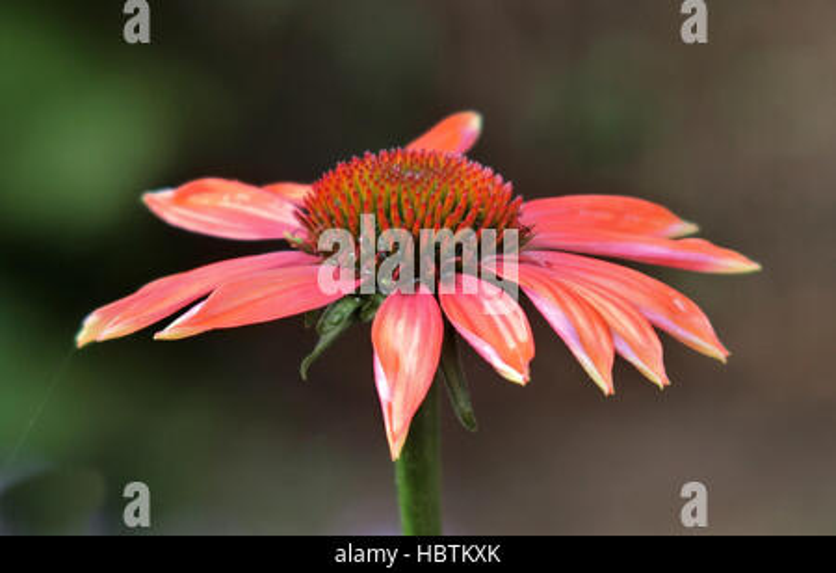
Give me the range from the camera to the spiky central cone. Answer in inches. Number only.
Answer:
8
Please estimate the real-world length of the flower head, taking its longest visible dimension. Answer in inches. Number only.
Answer:
3
